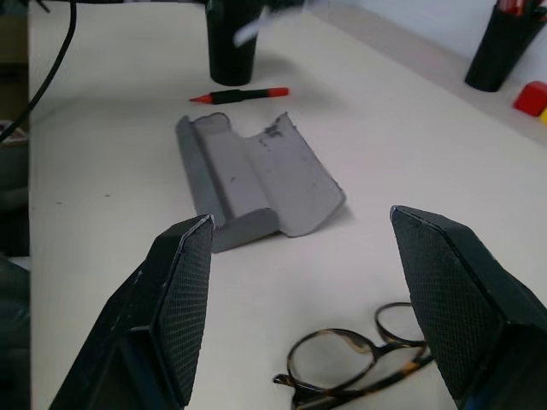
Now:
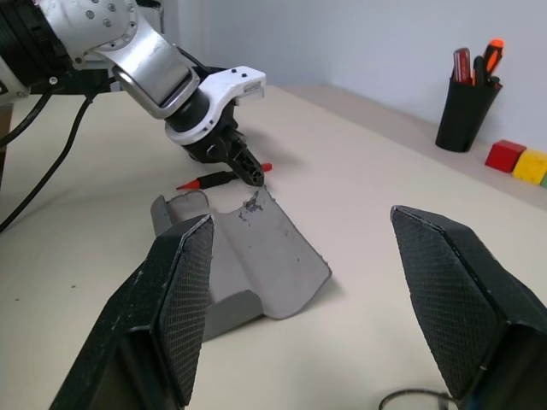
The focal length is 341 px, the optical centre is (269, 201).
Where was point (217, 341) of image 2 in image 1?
[236, 251]
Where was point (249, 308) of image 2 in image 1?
[266, 225]
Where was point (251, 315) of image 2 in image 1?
[268, 231]
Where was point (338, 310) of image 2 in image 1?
[348, 233]
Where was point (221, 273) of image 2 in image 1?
[242, 192]
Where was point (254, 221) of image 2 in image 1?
[274, 147]
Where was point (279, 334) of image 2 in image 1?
[292, 249]
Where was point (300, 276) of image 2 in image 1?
[315, 200]
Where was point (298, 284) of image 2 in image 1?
[313, 206]
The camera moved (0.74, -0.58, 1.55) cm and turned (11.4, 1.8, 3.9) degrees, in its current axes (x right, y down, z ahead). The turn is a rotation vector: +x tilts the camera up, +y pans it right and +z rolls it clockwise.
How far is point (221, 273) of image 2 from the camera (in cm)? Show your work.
Match in image 1: (242, 192)
Lens distortion: small
Without the rotation = (242, 192) rotated by (-11.4, -1.8, -3.9) degrees = (232, 263)
Disparity in x = 232 - 221 = 11 px
Pixels from centre = 232 - 269 = -37 px
Depth = (focal length * move right - pixels from centre * move ahead) / disparity = (341 * 0.74 - (-37) * 1.55) / 11 = (252.34 - (-57.35)) / 11 = 309.69 / 11 = 28.2 cm
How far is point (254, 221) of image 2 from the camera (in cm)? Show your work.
Match in image 1: (274, 147)
Lens distortion: small
Without the rotation = (274, 147) rotated by (-11.4, -1.8, -3.9) degrees = (262, 215)
Disparity in x = 262 - 254 = 8 px, too small to triangulate
Depth by eye ≈ 34.6 cm
